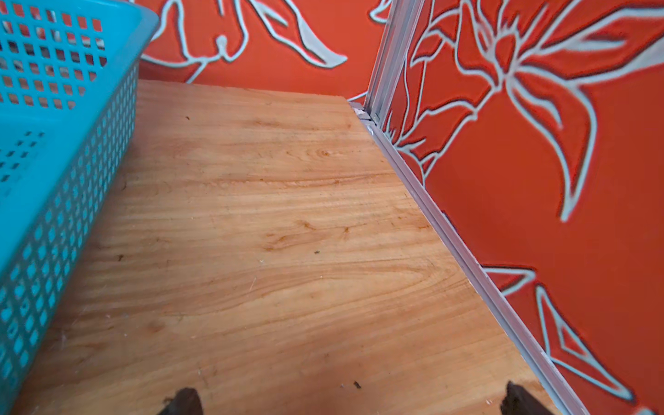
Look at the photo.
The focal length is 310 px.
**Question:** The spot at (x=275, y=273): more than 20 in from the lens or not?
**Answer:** No

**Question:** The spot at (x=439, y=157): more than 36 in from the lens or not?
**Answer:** No

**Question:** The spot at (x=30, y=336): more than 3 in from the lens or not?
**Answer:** Yes

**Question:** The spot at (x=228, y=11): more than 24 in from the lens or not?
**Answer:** No

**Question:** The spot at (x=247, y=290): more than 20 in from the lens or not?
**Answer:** No

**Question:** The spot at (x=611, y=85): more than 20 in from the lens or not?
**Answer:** No

